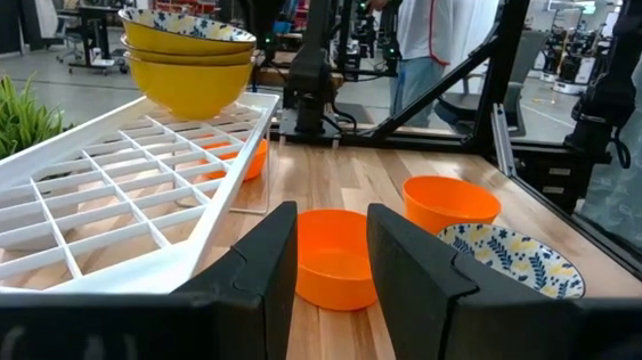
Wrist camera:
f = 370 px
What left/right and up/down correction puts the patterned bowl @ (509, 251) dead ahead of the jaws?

Right by 0.197 meters, down by 0.162 meters.

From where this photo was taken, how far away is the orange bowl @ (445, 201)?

0.503 meters.

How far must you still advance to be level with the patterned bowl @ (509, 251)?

0.223 meters.

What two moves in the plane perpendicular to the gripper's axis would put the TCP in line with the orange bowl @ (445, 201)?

Right by 0.180 meters, down by 0.172 meters.

